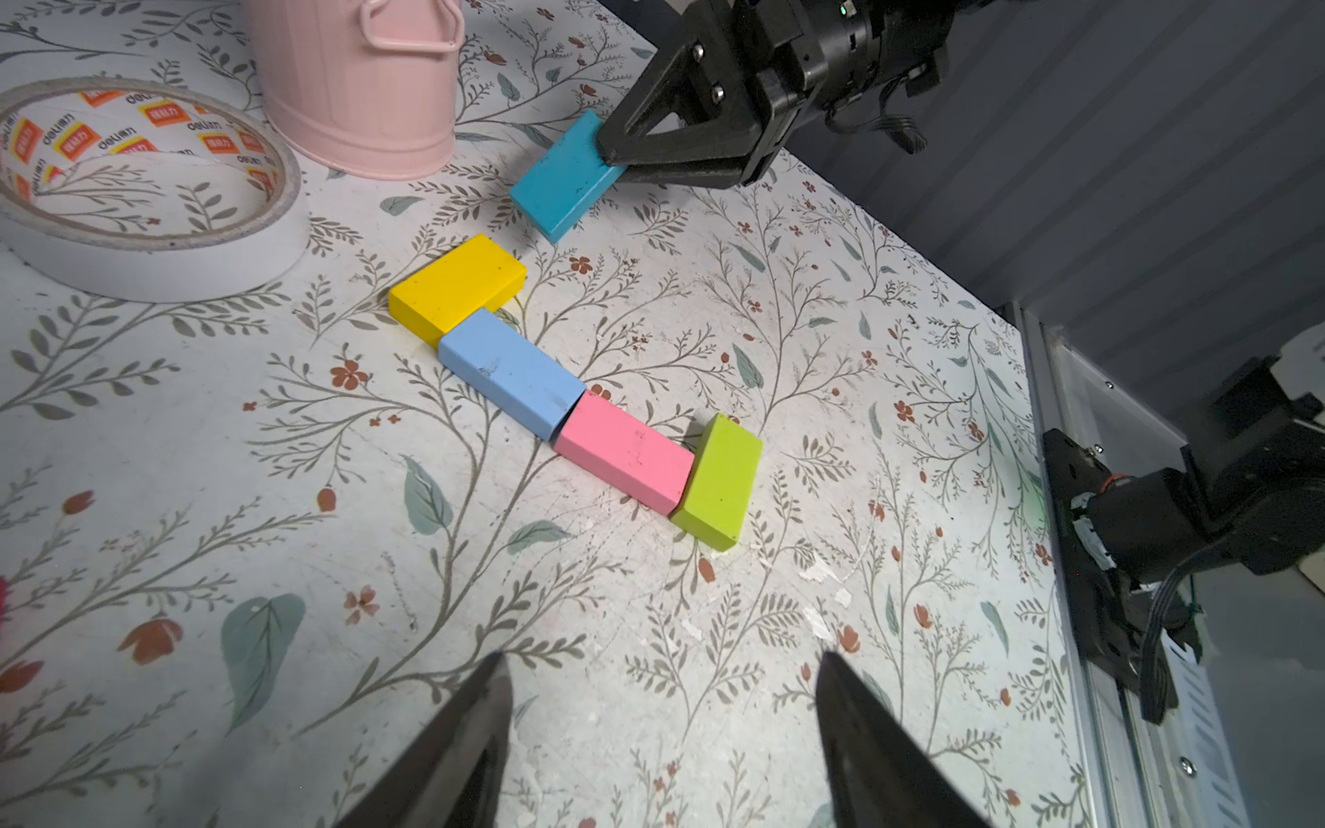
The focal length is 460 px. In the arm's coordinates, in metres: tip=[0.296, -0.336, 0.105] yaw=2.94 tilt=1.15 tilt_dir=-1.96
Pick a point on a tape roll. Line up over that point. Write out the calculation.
Tape roll: pixel (149, 191)
Spot straight below the gripper: (563, 722)
Offset right in the picture: about -0.201 m
Offset up in the picture: about 0.170 m
Picture right, in the arm's axes = (cos(yaw), sin(yaw)) = (cos(2.94), sin(2.94)) = (-0.980, 0.200)
Picture up, in the arm's axes = (-sin(yaw), cos(yaw)) = (-0.200, -0.980)
Move = offset right * picture right + offset up * picture up = -0.201 * (-0.980, 0.200) + 0.170 * (-0.200, -0.980) = (0.163, -0.207) m
New position = tip + move = (0.296, -0.336) + (0.163, -0.207) = (0.459, -0.543) m
Length of the move = sqrt(0.163^2 + (-0.207)^2) = 0.263 m
Lined up before moving (within 0.02 m)? 0.263 >= 0.02, so no
